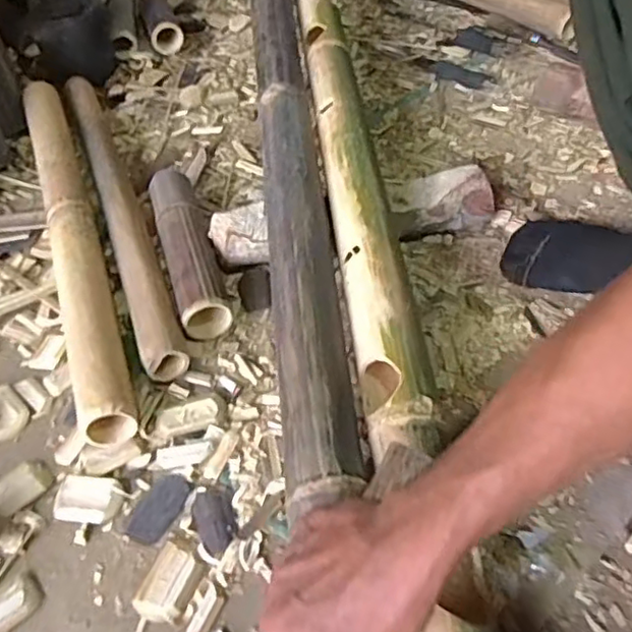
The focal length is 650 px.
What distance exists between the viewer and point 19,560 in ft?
1.903

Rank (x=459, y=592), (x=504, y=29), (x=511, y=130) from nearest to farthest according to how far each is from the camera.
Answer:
(x=459, y=592)
(x=511, y=130)
(x=504, y=29)

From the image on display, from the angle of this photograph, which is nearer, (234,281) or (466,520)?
(466,520)

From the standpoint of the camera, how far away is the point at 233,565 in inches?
22.12

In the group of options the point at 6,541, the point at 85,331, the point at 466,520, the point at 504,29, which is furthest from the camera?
the point at 504,29

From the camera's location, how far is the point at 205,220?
2.739ft

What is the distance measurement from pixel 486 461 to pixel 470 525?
3.2 cm

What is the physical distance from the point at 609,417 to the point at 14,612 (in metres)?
0.493

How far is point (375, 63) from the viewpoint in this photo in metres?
1.058

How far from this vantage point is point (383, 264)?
61.6 cm

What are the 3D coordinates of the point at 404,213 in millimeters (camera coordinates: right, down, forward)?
(103, -123, 744)

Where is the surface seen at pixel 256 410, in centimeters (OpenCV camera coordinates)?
(-5.9, 9.0, 65.0)

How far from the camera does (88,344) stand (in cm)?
64.0

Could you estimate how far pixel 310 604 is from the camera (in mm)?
367

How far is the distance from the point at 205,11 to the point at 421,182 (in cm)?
71.0

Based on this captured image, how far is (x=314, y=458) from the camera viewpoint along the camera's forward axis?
514 mm

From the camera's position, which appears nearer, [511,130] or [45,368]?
[45,368]

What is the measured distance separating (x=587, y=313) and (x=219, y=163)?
690mm

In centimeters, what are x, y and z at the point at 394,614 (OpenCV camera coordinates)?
(4.0, 15.0, 34.3)

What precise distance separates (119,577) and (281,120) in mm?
515

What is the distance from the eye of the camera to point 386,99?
99.4 cm

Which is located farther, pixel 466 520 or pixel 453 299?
pixel 453 299

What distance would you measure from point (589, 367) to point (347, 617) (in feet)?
0.592
